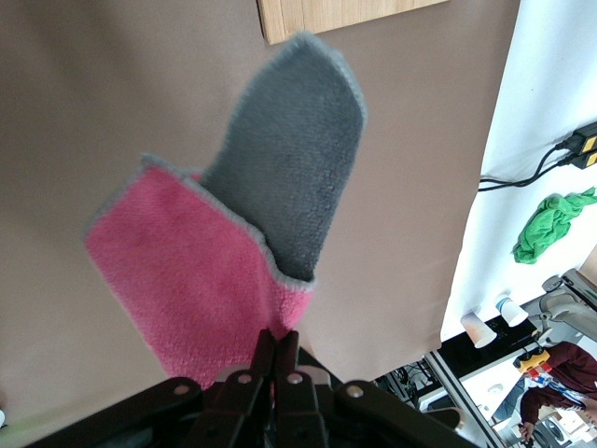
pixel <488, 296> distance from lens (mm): 1077
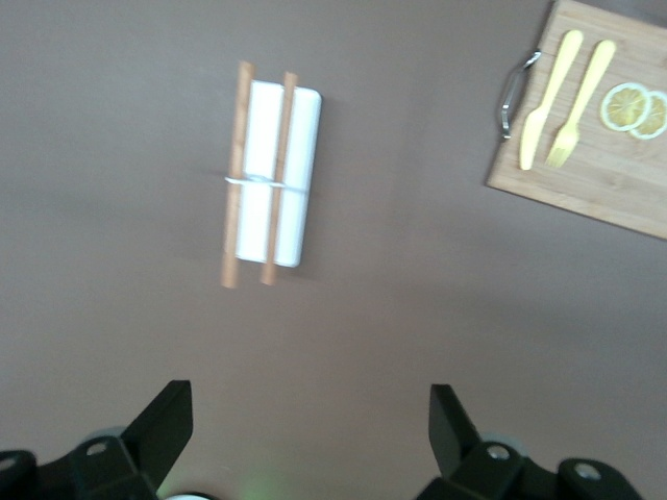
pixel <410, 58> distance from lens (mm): 524
